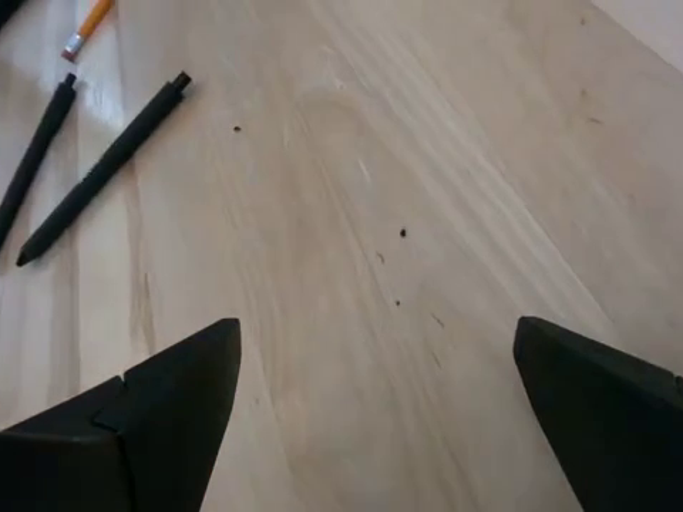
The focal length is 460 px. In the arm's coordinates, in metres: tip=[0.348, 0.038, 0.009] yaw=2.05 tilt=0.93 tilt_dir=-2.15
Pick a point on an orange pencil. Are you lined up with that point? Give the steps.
Orange pencil: at (90, 22)
Spot straight below the gripper: (414, 353)
Gap right in the picture ≈ -0.232 m
Gap up in the picture ≈ 0.271 m
Picture right, in the arm's axes = (cos(yaw), sin(yaw)) = (cos(2.05), sin(2.05)) = (-0.461, 0.887)
Picture up, in the arm's axes = (-sin(yaw), cos(yaw)) = (-0.887, -0.461)
Move = gap right × picture right + gap up × picture up = -0.232 × (-0.461, 0.887) + 0.271 × (-0.887, -0.461) = (-0.133, -0.331) m
Goal = tip + move = (0.348, 0.038) + (-0.133, -0.331) = (0.215, -0.293) m
Distance to move = √((-0.133)² + (-0.331)²) = 0.357 m
Lined up (within 0.02 m)? 0.357 ≥ 0.02, so no
